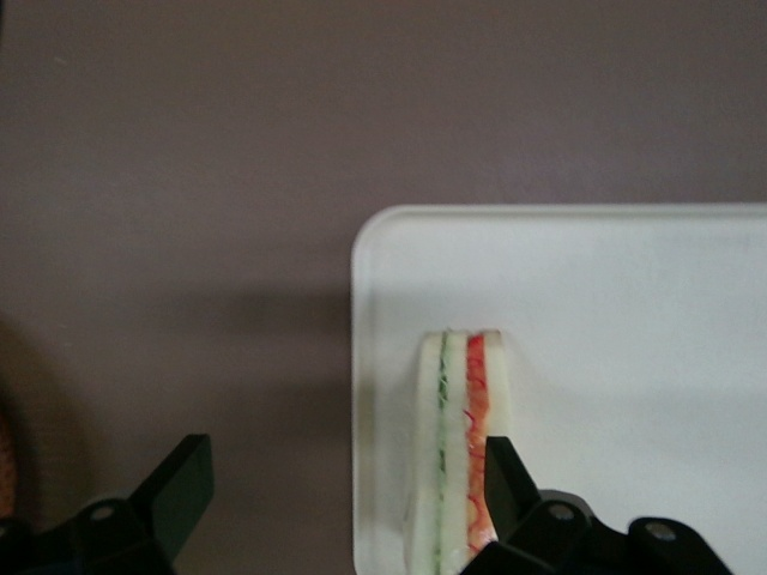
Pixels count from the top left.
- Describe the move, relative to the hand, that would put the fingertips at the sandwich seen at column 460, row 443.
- Estimate: 52 mm right, 41 mm down and 77 mm forward.
